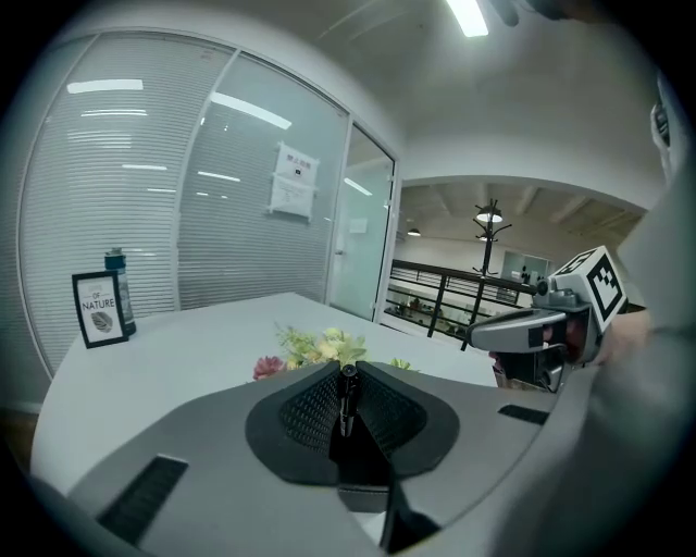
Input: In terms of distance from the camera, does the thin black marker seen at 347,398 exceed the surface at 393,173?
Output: no
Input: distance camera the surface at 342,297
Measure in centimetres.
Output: ~238.5 centimetres
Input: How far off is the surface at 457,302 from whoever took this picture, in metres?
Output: ~1.969 metres
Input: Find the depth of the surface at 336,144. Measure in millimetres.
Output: ~1188 millimetres
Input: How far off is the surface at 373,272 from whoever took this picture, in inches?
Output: ~85.8 inches
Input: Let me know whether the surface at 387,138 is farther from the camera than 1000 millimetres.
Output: yes
